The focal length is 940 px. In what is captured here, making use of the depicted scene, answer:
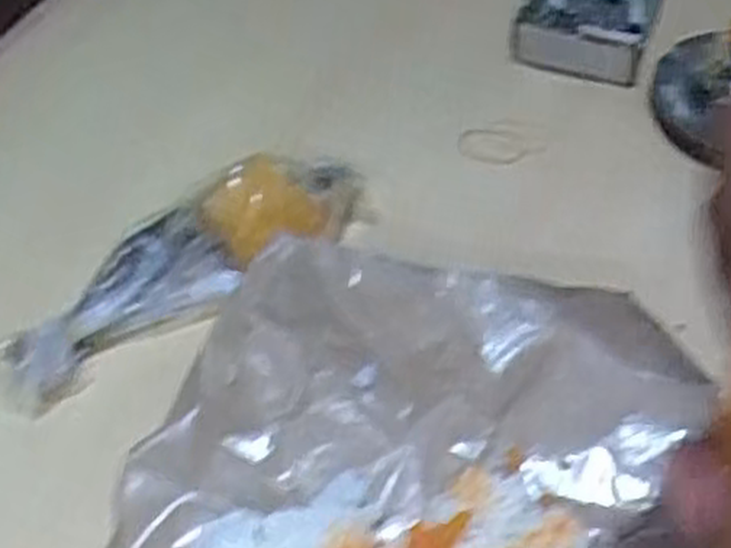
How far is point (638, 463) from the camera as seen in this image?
38.4cm

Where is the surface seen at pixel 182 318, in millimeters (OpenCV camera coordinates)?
(-85, 21, 455)

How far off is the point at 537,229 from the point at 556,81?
0.130 meters

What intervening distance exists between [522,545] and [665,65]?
0.333 meters

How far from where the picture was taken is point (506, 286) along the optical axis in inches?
15.82

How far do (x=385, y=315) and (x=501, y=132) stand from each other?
19.3 centimetres

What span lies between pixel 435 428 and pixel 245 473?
81 millimetres

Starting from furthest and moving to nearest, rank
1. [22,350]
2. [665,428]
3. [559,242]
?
[559,242] > [22,350] > [665,428]

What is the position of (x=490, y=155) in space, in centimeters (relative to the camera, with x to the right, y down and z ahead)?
(7.2, -6.8, 53.7)

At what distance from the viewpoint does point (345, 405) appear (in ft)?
1.315

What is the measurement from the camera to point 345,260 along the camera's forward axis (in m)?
0.397

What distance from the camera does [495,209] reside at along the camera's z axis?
507 mm

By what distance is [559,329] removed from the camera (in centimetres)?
39.9

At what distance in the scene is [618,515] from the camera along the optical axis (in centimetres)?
37.4

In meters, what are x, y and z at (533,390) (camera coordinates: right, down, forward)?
(0.072, 0.050, 0.398)

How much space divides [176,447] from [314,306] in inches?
3.13

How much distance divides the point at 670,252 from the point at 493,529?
0.629 feet

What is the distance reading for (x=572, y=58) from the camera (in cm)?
58.1

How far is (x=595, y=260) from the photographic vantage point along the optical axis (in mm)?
486

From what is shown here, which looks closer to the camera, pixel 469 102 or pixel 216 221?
pixel 216 221

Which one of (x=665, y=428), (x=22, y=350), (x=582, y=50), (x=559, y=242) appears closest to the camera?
(x=665, y=428)

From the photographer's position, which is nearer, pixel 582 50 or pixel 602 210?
pixel 602 210
